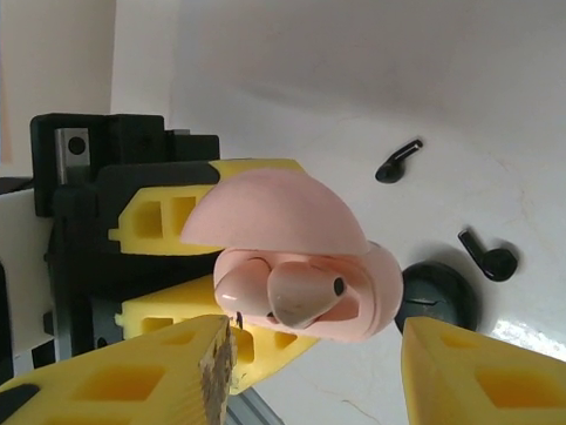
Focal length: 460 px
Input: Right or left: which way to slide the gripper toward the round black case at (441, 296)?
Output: Right
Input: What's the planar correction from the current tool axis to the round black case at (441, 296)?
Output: Right: 6.4 centimeters, down: 8.8 centimeters
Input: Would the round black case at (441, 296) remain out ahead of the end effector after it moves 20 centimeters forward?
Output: Nope
